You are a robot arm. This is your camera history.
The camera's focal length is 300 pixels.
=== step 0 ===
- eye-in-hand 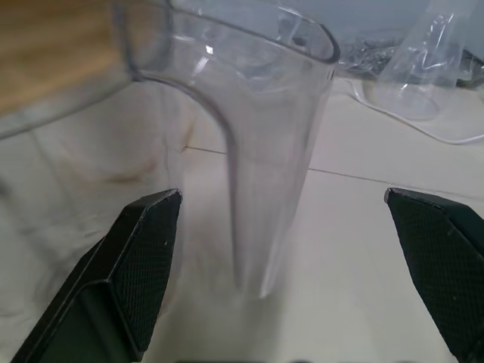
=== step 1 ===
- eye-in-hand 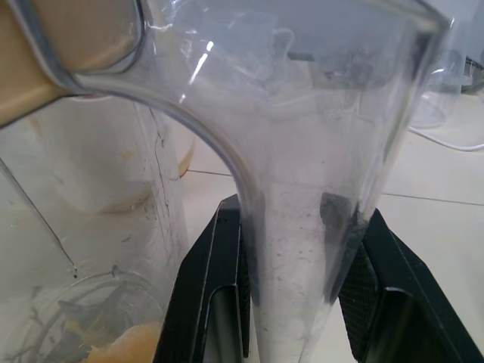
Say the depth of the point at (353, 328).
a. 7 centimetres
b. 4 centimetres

a. 7 centimetres

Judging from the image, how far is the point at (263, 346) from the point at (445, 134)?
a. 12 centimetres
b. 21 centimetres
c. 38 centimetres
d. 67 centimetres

c. 38 centimetres

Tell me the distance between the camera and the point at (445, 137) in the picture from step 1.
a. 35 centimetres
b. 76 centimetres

a. 35 centimetres

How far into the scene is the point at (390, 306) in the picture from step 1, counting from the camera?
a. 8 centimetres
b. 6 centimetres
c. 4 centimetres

b. 6 centimetres

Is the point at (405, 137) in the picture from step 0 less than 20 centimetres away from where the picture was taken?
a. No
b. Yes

a. No

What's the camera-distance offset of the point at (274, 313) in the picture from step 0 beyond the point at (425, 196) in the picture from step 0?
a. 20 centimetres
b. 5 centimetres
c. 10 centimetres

c. 10 centimetres

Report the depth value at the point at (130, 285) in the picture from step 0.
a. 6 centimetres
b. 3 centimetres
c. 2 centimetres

a. 6 centimetres

